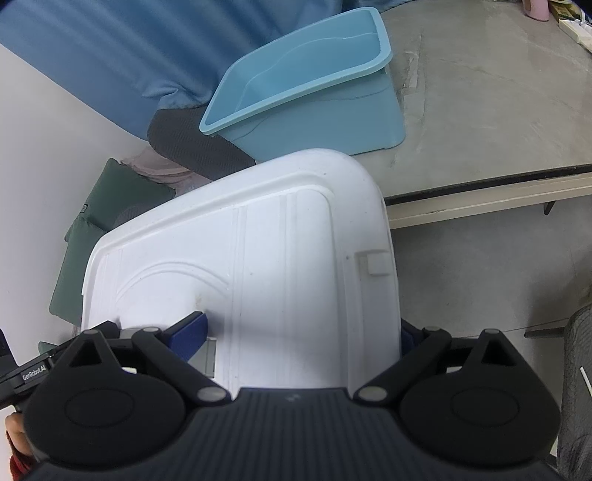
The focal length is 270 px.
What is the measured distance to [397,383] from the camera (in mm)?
60

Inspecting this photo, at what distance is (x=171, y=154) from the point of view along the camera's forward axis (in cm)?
82.0

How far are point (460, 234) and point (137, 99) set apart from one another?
1410 mm

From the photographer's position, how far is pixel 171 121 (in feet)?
2.745

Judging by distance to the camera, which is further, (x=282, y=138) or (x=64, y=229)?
(x=64, y=229)

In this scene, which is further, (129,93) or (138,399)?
(129,93)

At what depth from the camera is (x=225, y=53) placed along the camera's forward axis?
0.794 meters

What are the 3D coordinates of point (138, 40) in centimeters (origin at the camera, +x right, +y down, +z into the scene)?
(-54.0, -71.9, 63.9)

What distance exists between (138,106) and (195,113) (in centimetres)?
30.5

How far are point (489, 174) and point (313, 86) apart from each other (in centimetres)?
25.2

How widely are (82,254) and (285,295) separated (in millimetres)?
1313

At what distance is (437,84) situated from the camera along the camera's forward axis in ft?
1.258

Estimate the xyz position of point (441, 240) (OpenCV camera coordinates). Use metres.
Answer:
(0.588, -0.028, 0.992)

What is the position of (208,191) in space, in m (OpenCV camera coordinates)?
(-0.055, -0.036, 0.169)

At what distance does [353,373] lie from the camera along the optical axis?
101 mm

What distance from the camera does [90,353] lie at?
6.8 cm

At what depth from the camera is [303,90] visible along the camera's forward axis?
265mm

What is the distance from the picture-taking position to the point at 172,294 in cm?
16.2

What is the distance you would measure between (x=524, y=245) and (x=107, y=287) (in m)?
1.190

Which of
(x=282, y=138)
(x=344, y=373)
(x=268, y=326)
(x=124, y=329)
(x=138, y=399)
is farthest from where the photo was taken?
(x=282, y=138)

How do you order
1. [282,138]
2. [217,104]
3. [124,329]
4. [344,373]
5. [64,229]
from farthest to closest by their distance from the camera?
[64,229] > [217,104] > [282,138] > [124,329] > [344,373]

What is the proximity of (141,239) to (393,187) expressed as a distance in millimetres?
320
